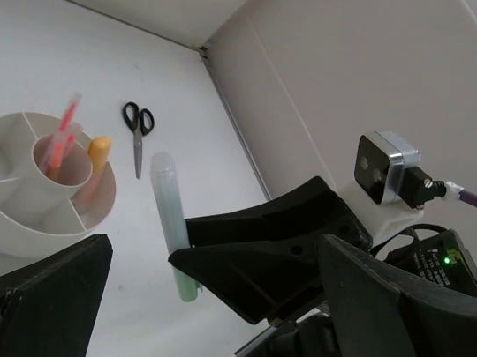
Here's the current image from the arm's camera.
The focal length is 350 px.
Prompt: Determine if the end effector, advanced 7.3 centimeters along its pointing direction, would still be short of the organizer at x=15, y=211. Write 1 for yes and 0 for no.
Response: 1

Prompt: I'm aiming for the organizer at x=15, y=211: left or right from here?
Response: Left

